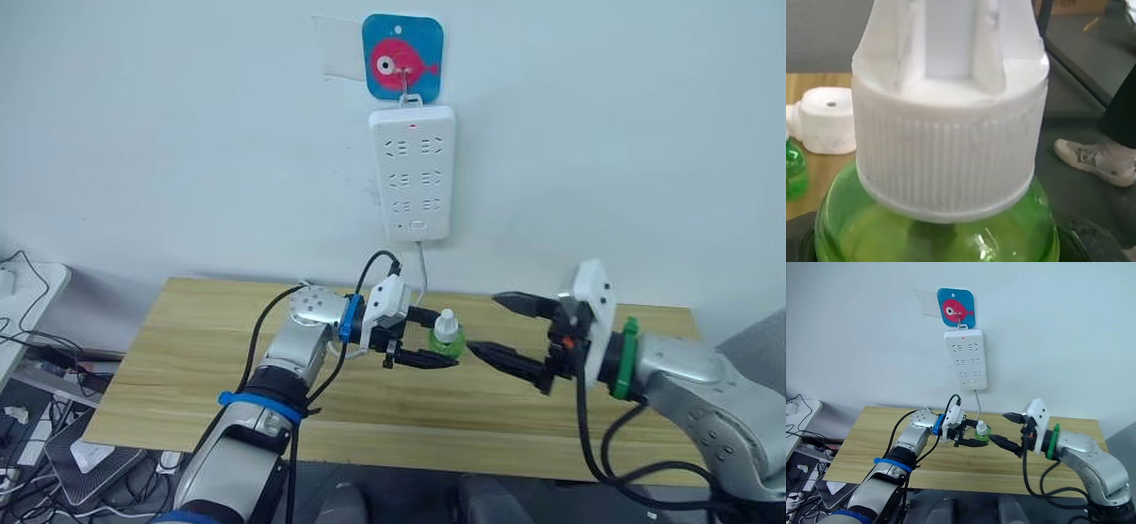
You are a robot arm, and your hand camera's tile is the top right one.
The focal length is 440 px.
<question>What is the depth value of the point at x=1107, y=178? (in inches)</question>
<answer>47.6 inches</answer>
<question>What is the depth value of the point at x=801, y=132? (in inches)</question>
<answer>15.2 inches</answer>
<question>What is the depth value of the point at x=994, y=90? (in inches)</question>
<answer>2.3 inches</answer>
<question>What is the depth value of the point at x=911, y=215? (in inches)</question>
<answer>2.4 inches</answer>
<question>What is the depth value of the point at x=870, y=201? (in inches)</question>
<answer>2.5 inches</answer>
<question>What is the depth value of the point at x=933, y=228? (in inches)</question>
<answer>2.4 inches</answer>
